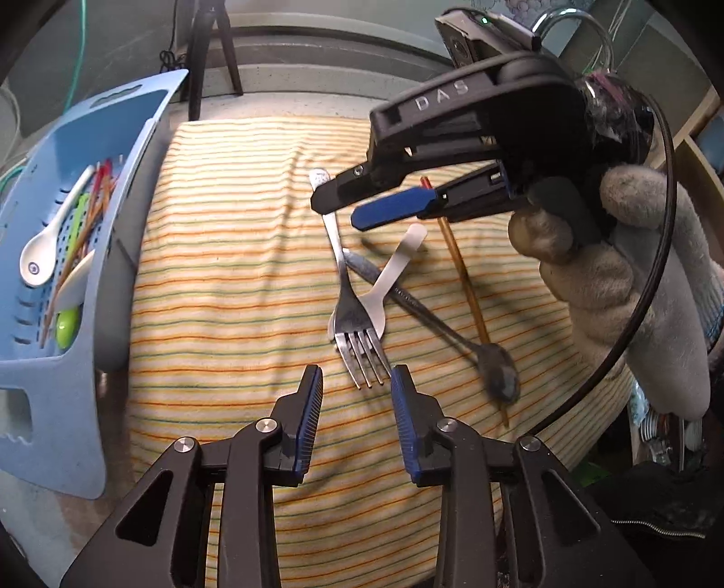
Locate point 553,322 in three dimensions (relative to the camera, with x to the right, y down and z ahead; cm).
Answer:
(17.8, 2.0, 20.7)

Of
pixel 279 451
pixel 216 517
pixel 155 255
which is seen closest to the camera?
pixel 279 451

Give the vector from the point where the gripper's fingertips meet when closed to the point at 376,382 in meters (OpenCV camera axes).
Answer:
(0.011, 0.011, 0.021)

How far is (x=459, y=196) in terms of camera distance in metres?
0.156

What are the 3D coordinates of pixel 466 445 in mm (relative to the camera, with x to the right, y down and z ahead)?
(29, 39, 64)

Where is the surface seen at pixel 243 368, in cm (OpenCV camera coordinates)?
(-6.0, 3.6, 13.6)

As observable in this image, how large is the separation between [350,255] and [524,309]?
151mm

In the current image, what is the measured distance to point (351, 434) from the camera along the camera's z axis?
135 mm

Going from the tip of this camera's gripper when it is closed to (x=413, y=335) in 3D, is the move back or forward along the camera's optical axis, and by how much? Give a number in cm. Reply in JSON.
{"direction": "forward", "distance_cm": 4.2}

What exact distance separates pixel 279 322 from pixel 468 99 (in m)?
0.141

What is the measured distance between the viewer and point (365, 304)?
0.172 m

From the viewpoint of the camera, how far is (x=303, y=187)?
202 millimetres

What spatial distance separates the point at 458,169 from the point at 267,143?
20.1cm

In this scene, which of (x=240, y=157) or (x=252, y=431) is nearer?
(x=252, y=431)

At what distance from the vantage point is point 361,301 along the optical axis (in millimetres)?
173

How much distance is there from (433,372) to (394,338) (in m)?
0.033

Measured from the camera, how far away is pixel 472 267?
0.210 m

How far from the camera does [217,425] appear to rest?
0.386 feet

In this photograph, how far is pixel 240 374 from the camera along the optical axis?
134 millimetres

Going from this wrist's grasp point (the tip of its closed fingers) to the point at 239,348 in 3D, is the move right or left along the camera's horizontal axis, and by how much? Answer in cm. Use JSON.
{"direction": "left", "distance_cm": 6.4}

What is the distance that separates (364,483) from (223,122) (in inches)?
12.50

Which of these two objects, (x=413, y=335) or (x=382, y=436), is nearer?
(x=382, y=436)

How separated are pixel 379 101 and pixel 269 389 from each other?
0.466m

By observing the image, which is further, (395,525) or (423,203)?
(423,203)

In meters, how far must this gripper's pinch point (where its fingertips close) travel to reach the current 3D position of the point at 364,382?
0.023

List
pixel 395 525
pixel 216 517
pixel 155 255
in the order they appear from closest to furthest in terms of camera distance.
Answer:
pixel 216 517
pixel 395 525
pixel 155 255

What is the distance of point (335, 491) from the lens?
0.390 ft
